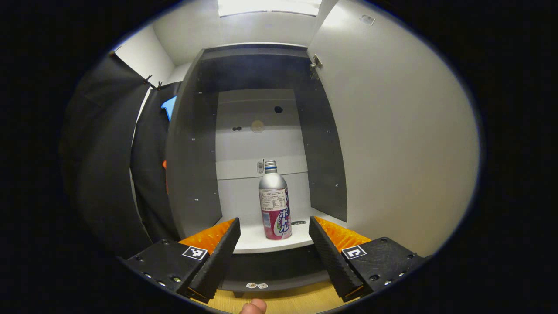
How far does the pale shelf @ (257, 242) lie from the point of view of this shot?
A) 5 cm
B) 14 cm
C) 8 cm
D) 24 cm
D) 24 cm
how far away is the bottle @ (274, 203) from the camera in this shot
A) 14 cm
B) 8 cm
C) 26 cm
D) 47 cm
C) 26 cm
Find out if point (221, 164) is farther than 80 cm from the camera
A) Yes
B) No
B) No
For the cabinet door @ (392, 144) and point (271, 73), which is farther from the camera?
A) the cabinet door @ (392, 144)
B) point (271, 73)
B) point (271, 73)
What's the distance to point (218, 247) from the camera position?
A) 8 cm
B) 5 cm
A) 8 cm
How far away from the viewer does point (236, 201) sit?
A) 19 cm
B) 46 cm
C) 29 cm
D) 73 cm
B) 46 cm
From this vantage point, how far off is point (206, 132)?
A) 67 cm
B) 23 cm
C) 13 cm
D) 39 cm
D) 39 cm
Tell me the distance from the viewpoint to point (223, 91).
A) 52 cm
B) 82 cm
A) 52 cm
